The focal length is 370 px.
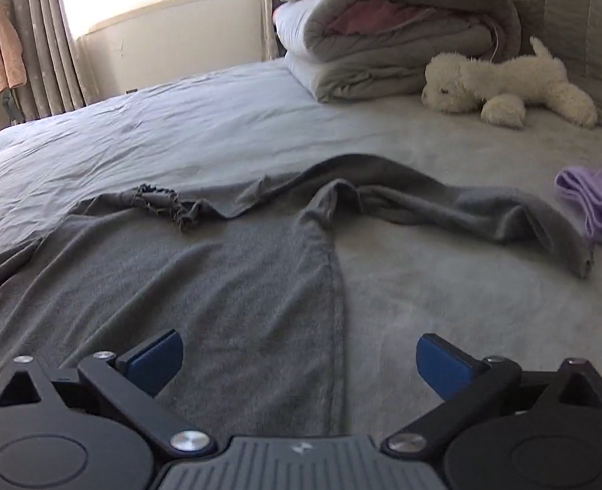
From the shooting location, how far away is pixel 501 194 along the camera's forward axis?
288mm

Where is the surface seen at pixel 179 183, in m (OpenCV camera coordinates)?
(-0.165, -0.084, 0.481)

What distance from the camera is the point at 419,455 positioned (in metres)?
0.051

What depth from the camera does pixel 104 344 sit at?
241 millimetres

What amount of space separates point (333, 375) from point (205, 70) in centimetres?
255.9

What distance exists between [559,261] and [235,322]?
266 millimetres

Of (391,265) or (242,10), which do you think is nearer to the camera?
(391,265)

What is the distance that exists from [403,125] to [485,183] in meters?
0.207

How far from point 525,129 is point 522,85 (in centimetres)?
9.9

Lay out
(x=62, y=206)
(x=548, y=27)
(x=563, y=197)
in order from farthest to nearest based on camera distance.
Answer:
(x=548, y=27) → (x=62, y=206) → (x=563, y=197)

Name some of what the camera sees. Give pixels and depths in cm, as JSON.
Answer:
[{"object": "white plush dog", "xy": [505, 86], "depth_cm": 51.9}]

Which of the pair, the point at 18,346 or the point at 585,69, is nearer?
the point at 18,346

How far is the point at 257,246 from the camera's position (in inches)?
12.96

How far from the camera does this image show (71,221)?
39.5 centimetres

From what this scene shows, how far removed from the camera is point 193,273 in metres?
0.304

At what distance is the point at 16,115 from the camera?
199.1cm

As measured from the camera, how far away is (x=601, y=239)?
0.261 m

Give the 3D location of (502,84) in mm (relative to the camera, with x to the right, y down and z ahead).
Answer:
(342, -271, 519)
